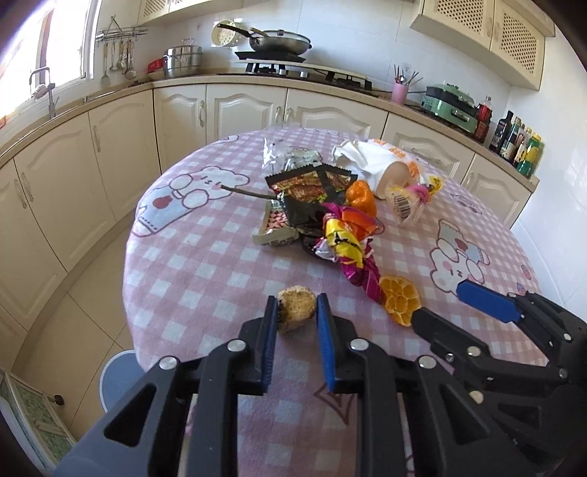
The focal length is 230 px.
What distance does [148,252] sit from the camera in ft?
0.481

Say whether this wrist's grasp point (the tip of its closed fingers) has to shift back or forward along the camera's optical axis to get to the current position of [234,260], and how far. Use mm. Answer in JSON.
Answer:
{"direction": "forward", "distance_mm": 25}

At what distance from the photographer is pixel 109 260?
0.903m

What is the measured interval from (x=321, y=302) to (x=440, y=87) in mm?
1135

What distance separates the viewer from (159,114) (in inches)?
37.36

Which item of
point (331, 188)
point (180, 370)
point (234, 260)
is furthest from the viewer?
point (331, 188)

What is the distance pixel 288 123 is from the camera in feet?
2.771

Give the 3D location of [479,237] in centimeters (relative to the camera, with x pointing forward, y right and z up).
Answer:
(23.7, 25.4, 1.0)

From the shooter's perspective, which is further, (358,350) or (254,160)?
(254,160)

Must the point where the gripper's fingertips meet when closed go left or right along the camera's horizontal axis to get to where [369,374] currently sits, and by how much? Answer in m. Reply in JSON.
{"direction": "right", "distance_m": 0.025}

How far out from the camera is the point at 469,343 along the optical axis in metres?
0.079

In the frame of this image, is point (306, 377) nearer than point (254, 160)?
Yes

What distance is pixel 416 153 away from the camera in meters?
0.755

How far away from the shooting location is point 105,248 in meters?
0.950

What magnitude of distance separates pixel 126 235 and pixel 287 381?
1.371 m

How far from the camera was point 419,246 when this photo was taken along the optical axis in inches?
7.86

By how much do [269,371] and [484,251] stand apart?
288 millimetres

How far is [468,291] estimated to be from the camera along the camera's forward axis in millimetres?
133

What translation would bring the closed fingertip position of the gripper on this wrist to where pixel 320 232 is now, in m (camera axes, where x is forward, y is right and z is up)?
(0.037, 0.018, 0.044)

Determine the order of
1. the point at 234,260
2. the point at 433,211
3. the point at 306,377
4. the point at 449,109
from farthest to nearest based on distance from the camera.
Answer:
the point at 449,109
the point at 433,211
the point at 234,260
the point at 306,377

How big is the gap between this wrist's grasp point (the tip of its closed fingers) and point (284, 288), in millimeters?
18

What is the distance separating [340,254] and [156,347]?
0.123 meters

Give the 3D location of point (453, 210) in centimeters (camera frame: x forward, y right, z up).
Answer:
(27.7, 23.7, 5.3)

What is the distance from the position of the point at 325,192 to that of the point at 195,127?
1094mm

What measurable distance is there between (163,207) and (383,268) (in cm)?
20.2

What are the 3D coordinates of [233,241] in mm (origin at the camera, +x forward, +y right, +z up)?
(169, -47, 2)

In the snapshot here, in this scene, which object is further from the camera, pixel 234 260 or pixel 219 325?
pixel 234 260
